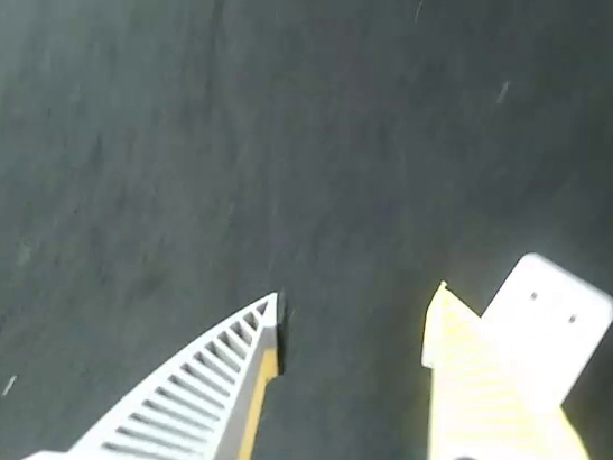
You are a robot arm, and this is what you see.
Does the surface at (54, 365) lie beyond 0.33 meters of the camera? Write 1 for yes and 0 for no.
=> 0
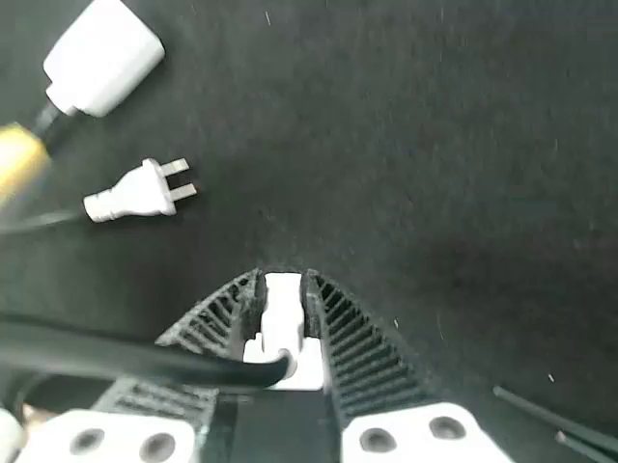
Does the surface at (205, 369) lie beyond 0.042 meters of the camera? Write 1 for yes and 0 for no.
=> 1
